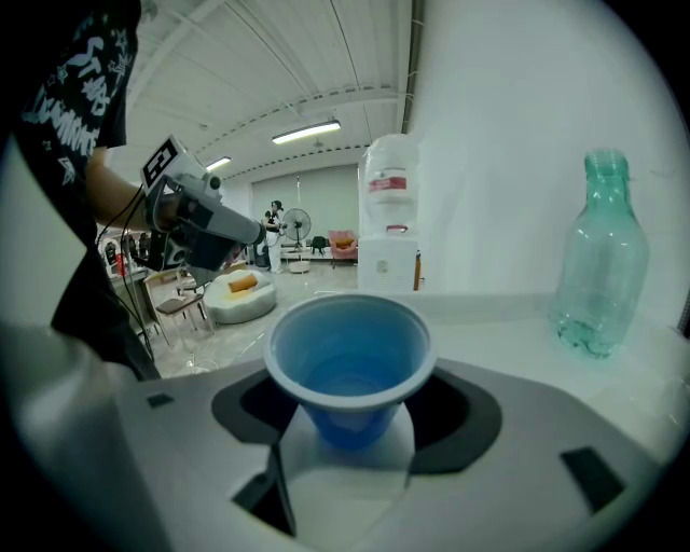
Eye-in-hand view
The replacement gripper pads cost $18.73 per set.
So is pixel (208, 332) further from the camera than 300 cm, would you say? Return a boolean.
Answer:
false
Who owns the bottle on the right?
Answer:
Can't tell from the photo.
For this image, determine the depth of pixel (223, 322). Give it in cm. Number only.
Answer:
143
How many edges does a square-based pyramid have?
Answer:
A square-based pyramid has eight edges.
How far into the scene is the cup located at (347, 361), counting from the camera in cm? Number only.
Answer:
11
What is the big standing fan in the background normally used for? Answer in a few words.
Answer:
Moving air to cool people
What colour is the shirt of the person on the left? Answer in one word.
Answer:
Black
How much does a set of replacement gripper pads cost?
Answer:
A set of replacement gripper pads costs $18.73.
